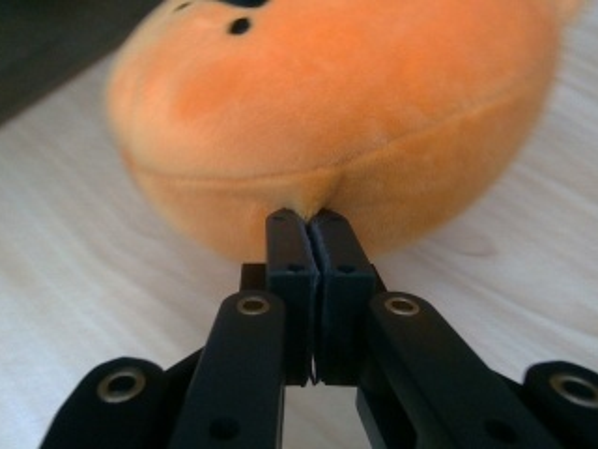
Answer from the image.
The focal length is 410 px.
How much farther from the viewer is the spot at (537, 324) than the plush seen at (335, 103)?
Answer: 4.1 cm.
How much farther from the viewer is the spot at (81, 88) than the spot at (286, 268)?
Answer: 13.0 cm.
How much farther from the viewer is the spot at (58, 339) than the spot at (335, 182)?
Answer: 4.5 cm.
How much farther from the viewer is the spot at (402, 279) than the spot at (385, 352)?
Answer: 10.0 cm.
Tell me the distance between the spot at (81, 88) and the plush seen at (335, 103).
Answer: 16.0 cm.
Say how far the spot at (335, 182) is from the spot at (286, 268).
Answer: 3.3 cm.
